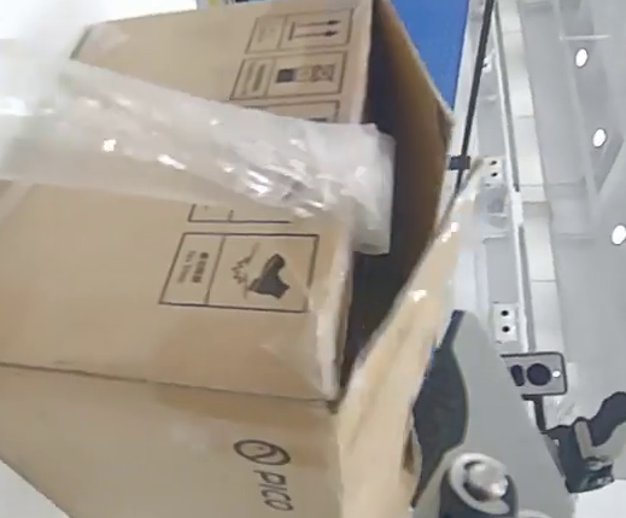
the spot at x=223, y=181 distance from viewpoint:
21.5 cm
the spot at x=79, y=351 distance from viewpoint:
17.6 cm
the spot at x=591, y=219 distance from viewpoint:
942.8 cm
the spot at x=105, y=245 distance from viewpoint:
20.5 cm
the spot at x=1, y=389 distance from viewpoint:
18.7 cm
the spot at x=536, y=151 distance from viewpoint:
960.3 cm
